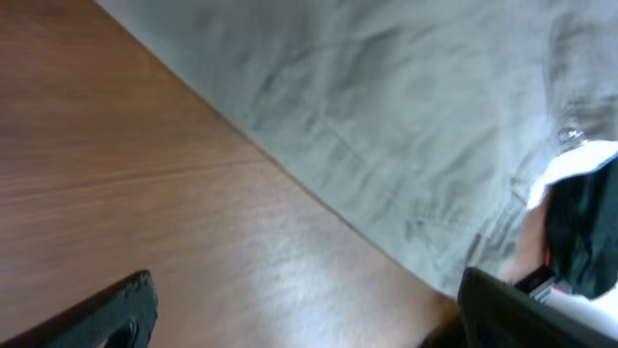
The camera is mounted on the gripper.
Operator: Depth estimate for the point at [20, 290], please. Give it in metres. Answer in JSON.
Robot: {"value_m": 0.136}
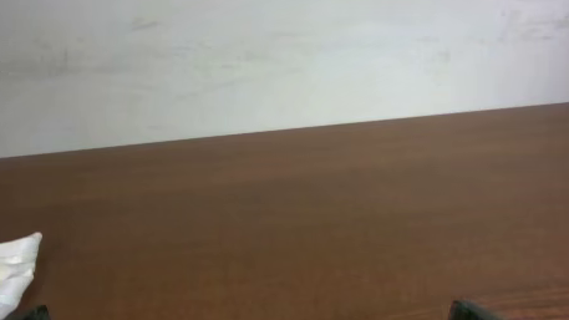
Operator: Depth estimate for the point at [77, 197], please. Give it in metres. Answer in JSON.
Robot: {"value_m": 0.470}
